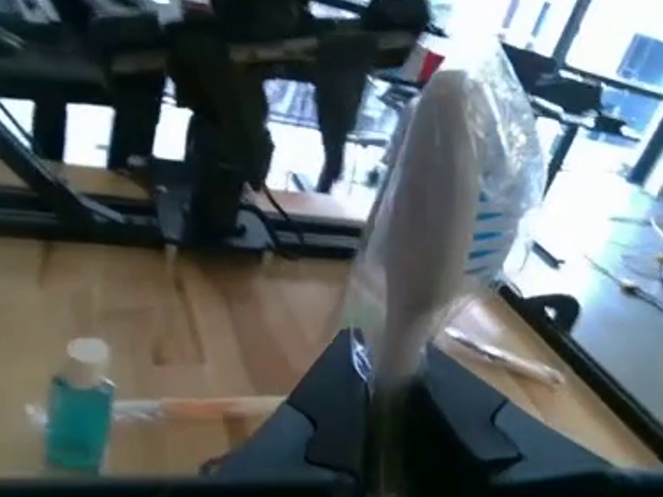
* **the wrapped toothbrush @ <434, 236> depth (from camera):** 8.0 centimeters
* **point <402, 361> camera distance:** 8.5 centimeters
* **point <370, 64> vs point <402, 214> depth delta:** 23.6 centimeters
